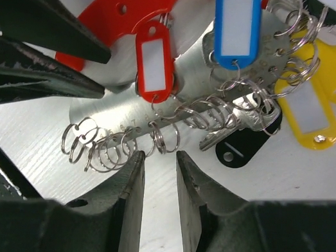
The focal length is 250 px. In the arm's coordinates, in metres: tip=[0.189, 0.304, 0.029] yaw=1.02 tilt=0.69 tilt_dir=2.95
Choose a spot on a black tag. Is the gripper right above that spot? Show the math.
Black tag: at (241, 148)
Where the gripper would land: (168, 145)
Error right in the picture: about 0.045 m
Error up in the picture: about 0.004 m
Picture right, in the arm's axes = (cos(yaw), sin(yaw)) = (cos(1.02), sin(1.02)) = (0.523, 0.852)
Picture up, in the arm's axes = (-sin(yaw), cos(yaw)) = (-0.852, 0.523)
Move = error right * picture right + error up * picture up = 0.045 * (0.523, 0.852) + 0.004 * (-0.852, 0.523) = (0.020, 0.040) m
Target = tip + move = (0.189, 0.304) + (0.020, 0.040) = (0.209, 0.344) m
Distance to move = sqrt(0.020^2 + 0.040^2) = 0.045 m
Lined up (within 0.02 m)? 0.045 >= 0.02, so no
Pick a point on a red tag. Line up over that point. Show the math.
Red tag: at (153, 62)
Where the gripper would land: (168, 145)
Error right in the picture: about -0.007 m
Error up in the picture: about 0.054 m
Picture right, in the arm's axes = (cos(yaw), sin(yaw)) = (cos(1.02), sin(1.02)) = (0.523, 0.852)
Picture up, in the arm's axes = (-sin(yaw), cos(yaw)) = (-0.852, 0.523)
Move = error right * picture right + error up * picture up = -0.007 * (0.523, 0.852) + 0.054 * (-0.852, 0.523) = (-0.050, 0.022) m
Target = tip + move = (0.189, 0.304) + (-0.050, 0.022) = (0.139, 0.326) m
Distance to move = sqrt((-0.050)^2 + 0.022^2) = 0.055 m
Already lined up (within 0.02 m)? 0.055 >= 0.02, so no
